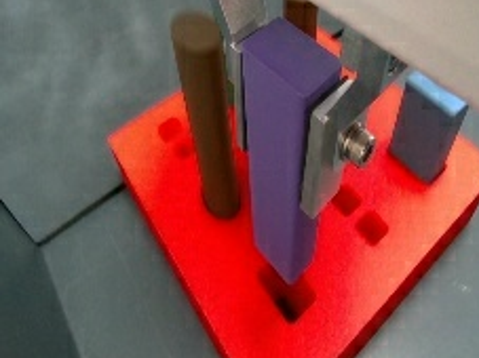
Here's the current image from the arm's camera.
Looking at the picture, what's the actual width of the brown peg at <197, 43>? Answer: Approximately 0.022 m.
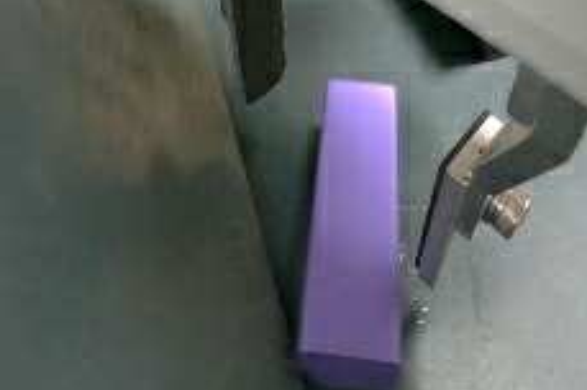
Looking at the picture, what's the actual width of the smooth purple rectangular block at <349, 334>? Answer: Approximately 0.031 m.
